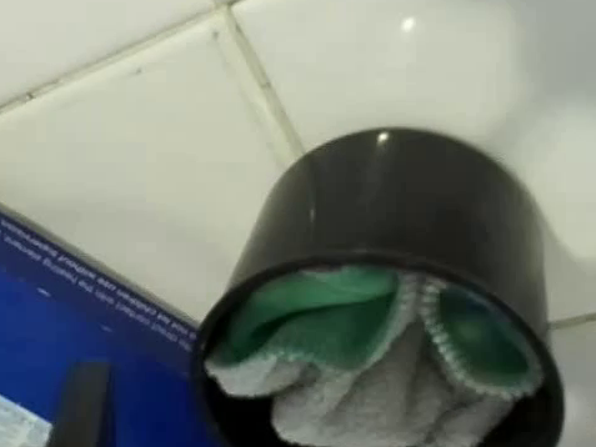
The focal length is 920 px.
Using depth, how far is the black cup at (405, 199) from the surface at (244, 229)? No need to be exact.

around 3 inches

How far is the black cup at (405, 199) from where the picture was taken? No need to be exact.

around 8 inches

Along the viewing direction, how far away is the surface at (6, 115)? No need to be exact.

around 10 inches

Could you work out the distance between the surface at (312, 377) and the surface at (248, 74)? No need to be exact.

around 3 inches

